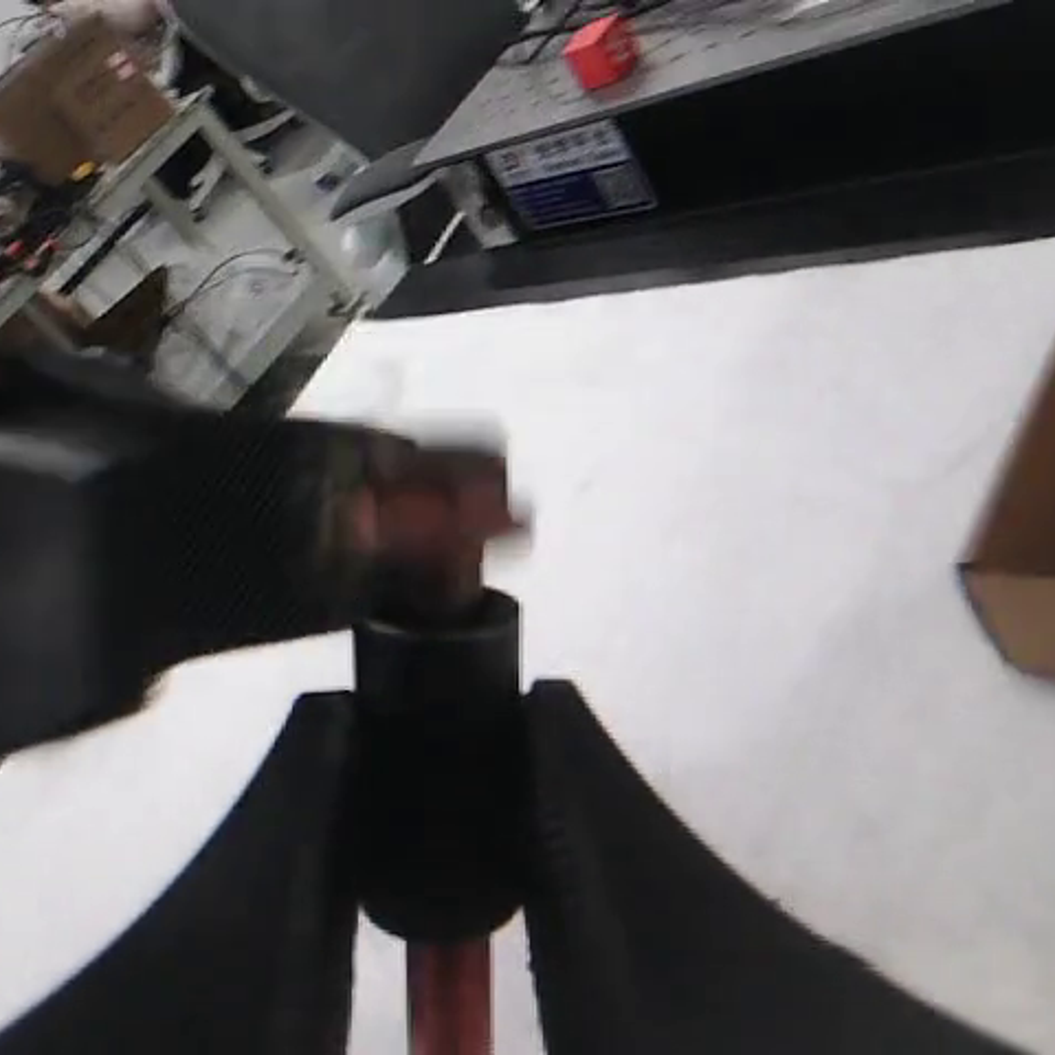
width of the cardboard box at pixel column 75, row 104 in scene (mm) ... 202
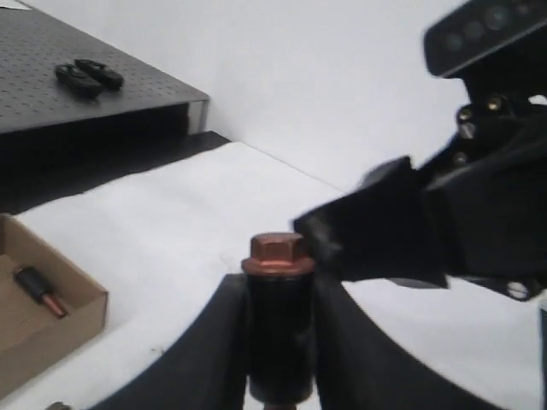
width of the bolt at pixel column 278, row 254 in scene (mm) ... 16
